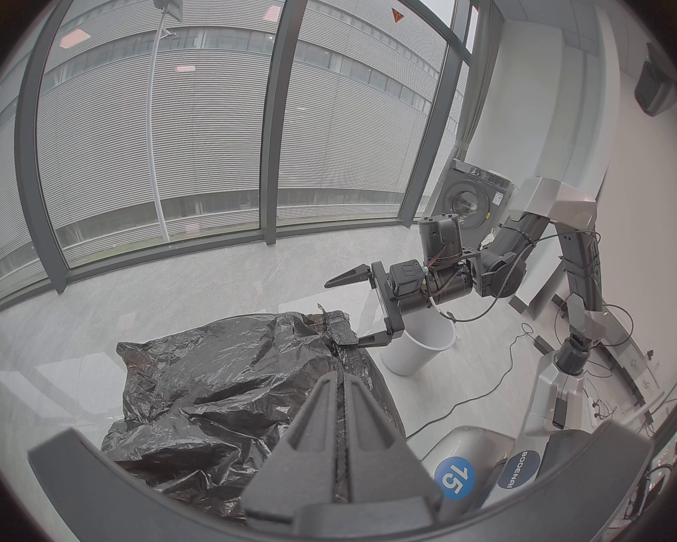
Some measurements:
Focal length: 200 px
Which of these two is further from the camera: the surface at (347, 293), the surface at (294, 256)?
the surface at (294, 256)
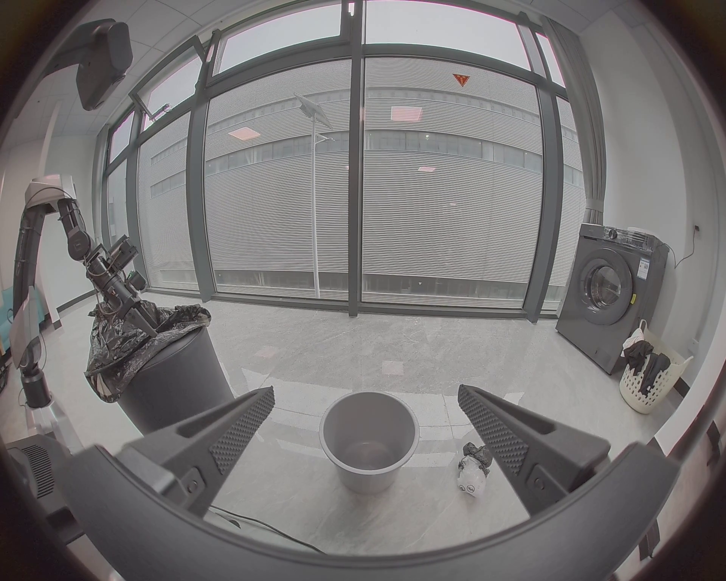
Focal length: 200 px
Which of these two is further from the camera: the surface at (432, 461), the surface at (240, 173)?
the surface at (240, 173)
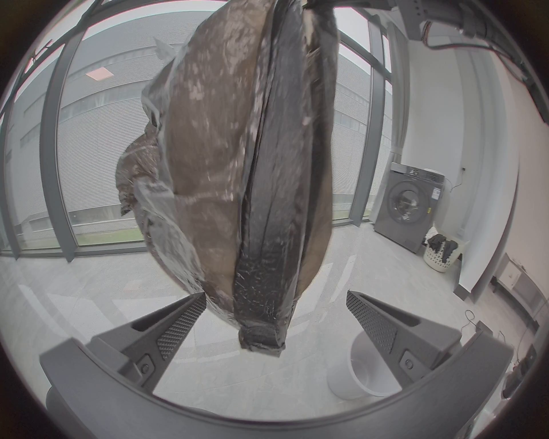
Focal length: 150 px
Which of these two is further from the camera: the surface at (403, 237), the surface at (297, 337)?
the surface at (403, 237)
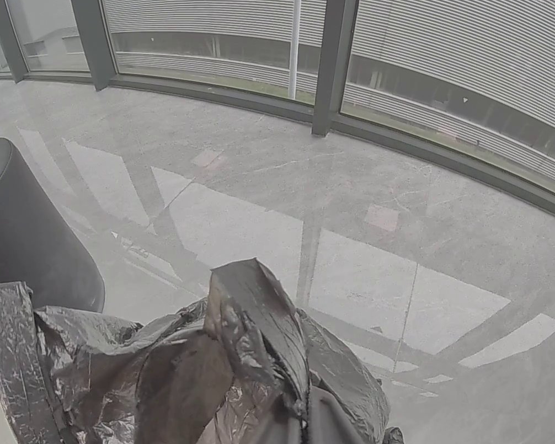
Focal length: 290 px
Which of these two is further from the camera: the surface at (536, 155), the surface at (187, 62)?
the surface at (187, 62)
